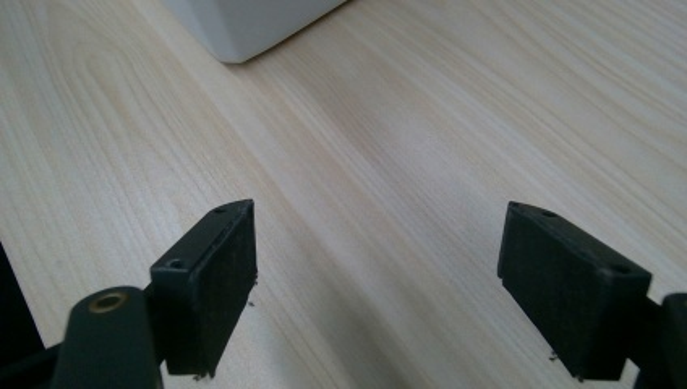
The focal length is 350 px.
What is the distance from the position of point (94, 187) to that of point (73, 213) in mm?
14

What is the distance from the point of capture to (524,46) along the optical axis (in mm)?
181

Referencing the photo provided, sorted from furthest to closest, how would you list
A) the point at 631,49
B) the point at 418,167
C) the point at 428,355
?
the point at 631,49
the point at 418,167
the point at 428,355

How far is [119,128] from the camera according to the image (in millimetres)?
168

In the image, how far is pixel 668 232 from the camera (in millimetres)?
145

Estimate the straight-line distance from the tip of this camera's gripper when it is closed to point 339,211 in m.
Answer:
0.040

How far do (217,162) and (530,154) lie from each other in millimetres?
142

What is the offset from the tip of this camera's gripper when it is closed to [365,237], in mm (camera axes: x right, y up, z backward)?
(0, -11, -34)

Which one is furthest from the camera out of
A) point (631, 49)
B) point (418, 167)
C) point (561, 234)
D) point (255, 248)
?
point (631, 49)

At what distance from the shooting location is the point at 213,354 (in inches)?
2.87

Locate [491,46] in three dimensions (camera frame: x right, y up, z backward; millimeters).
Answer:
(77, 77, -182)

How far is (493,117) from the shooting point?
16.6cm

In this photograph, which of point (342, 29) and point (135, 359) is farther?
point (342, 29)

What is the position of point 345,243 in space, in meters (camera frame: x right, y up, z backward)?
(0.001, -0.021, -0.146)

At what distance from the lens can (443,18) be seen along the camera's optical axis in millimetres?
189

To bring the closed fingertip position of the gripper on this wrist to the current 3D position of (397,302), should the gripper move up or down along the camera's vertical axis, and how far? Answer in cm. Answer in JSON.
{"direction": "down", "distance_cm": 3.6}

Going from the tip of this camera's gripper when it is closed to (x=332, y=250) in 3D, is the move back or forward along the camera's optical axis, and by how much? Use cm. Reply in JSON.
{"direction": "forward", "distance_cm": 3.2}

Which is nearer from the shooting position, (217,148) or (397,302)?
(397,302)

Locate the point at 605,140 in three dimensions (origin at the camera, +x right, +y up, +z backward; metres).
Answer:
(0.121, 0.025, -0.161)

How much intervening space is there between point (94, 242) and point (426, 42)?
18.3 cm

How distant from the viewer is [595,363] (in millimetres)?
70

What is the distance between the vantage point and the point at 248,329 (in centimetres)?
13.4

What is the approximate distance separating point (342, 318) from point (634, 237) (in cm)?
12.4

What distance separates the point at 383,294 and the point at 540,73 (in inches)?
5.31

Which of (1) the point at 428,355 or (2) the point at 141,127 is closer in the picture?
(1) the point at 428,355

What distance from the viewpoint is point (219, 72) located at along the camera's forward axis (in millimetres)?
179
